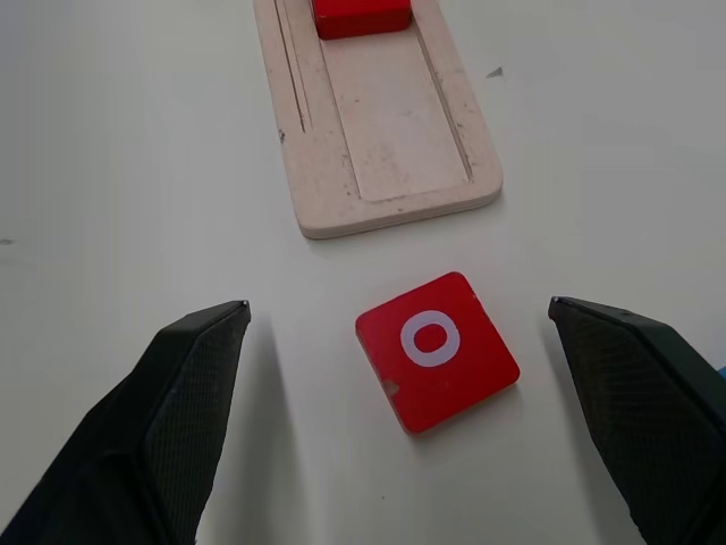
[request] How far does pixel 587,523 sit from pixel 394,416?
[A] 28mm
[B] 50mm
[reply] B
[request] From the camera, how far is pixel 587,523?
[A] 404mm
[B] 100mm
[C] 159mm
[D] 253mm
[reply] B
[request] Is it pixel 178,410 or pixel 394,416 that's farther from the camera?
[A] pixel 178,410
[B] pixel 394,416
[reply] B
